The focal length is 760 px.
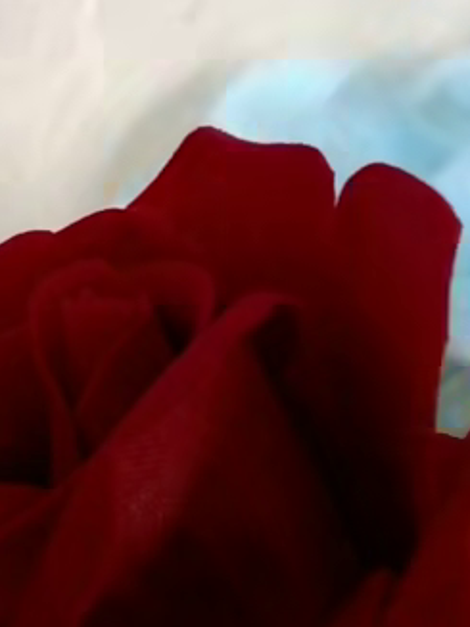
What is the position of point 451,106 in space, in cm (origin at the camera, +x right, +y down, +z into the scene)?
(4.4, -4.3, 15.6)

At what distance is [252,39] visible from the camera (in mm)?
145

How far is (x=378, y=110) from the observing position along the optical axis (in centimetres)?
15.3

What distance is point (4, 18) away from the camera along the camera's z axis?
0.134 meters

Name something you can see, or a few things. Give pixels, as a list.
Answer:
- red rose (177,574)

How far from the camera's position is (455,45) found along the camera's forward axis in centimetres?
15.4

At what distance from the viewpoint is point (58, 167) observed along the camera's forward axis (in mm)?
140

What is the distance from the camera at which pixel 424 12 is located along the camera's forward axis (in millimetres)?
152

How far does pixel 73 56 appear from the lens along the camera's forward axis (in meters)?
0.138

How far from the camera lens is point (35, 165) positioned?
13.9 centimetres

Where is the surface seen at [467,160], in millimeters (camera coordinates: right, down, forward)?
(47, -32, 157)
